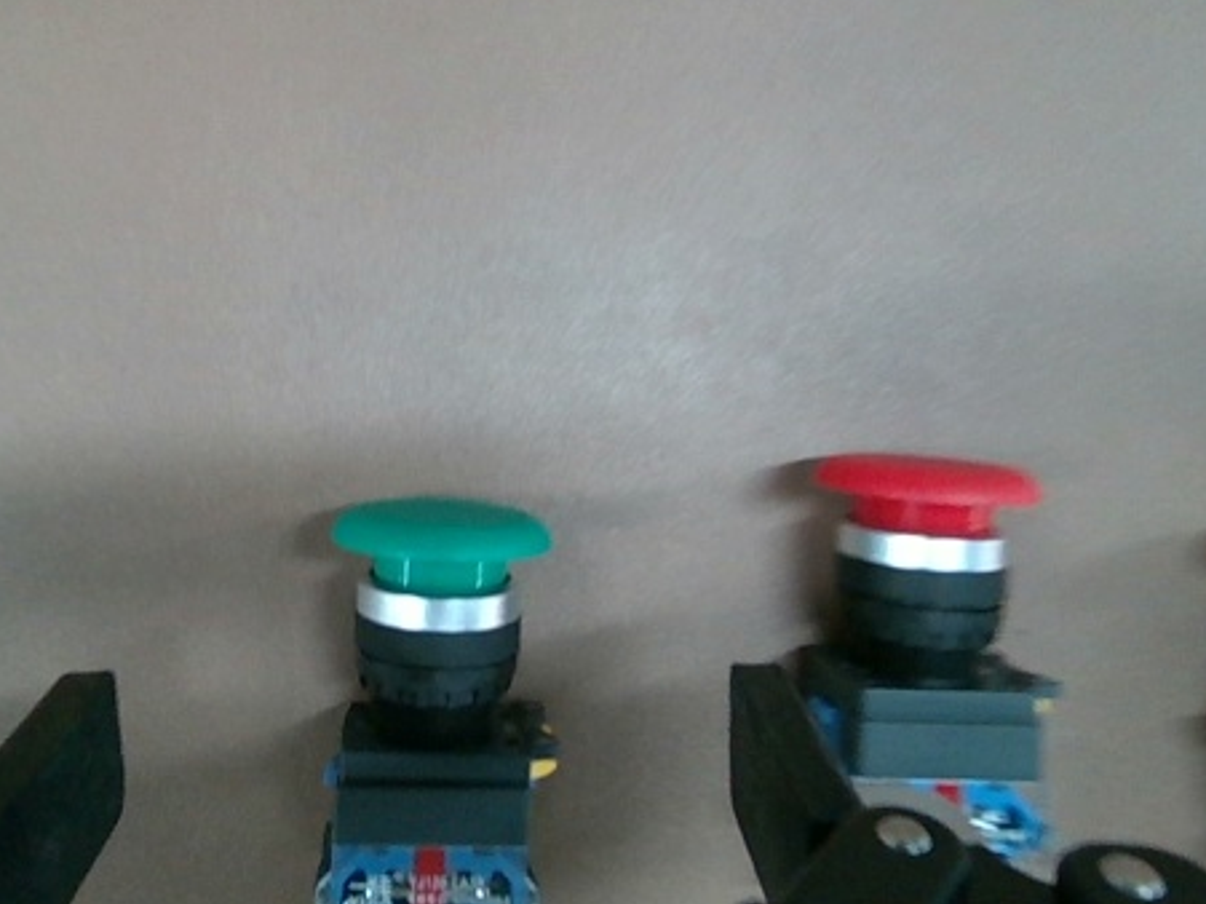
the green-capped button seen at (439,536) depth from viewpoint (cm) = 17
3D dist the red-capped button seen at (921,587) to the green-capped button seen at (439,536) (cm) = 8
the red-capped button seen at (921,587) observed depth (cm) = 18
